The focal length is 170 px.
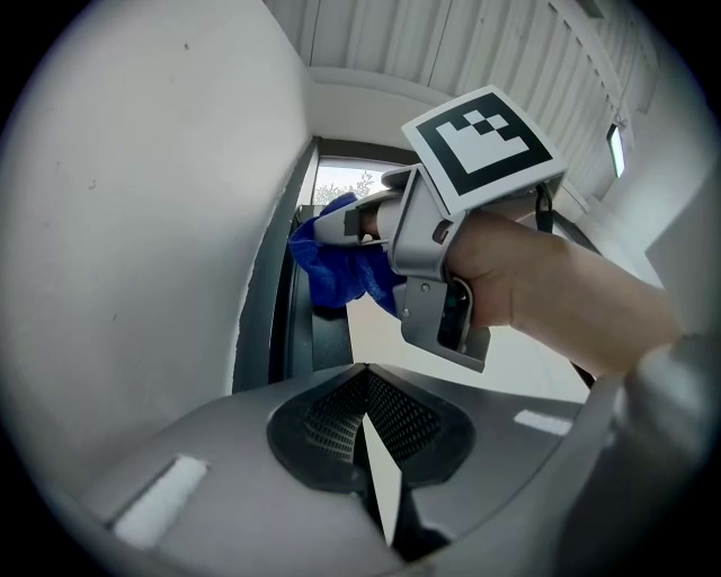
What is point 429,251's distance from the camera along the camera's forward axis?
3.86 inches

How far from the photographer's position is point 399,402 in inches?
2.34

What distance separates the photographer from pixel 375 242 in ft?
0.414

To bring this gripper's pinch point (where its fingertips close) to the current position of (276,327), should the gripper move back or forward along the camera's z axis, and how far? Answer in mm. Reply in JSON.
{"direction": "forward", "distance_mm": 31}

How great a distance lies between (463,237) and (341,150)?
990mm

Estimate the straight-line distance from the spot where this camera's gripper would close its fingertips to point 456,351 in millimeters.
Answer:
60

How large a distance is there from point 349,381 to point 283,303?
0.120 meters

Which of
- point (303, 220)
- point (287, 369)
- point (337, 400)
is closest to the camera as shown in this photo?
point (337, 400)

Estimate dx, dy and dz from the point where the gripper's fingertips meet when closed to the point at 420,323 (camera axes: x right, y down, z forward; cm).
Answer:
(3.3, -2.5, 0.8)

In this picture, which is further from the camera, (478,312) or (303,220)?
(303,220)

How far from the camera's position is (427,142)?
0.274 feet

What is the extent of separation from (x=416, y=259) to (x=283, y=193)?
29.2 cm

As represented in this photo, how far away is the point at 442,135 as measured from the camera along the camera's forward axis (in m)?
0.078

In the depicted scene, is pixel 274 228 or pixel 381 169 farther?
pixel 381 169

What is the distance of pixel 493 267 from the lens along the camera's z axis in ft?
0.311

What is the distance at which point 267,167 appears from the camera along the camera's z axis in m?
0.210

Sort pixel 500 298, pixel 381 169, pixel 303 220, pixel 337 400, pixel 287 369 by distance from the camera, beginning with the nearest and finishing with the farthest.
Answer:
pixel 337 400 < pixel 500 298 < pixel 287 369 < pixel 303 220 < pixel 381 169

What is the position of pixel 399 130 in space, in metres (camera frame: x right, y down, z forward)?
(0.200, -0.862, 0.748)

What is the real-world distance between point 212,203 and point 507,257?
0.214 metres

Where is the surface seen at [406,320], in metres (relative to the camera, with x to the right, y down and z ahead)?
(0.032, 0.027, 0.124)

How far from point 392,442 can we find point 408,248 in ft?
0.345

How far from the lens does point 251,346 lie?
121mm

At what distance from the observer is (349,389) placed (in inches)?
2.72

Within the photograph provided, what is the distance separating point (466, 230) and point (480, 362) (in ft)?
0.307

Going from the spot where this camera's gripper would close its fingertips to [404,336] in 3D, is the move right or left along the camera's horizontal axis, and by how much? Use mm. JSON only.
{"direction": "right", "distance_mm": 24}

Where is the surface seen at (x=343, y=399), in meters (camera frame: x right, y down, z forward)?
(-0.009, 0.049, 0.064)

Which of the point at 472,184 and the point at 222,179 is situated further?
the point at 222,179
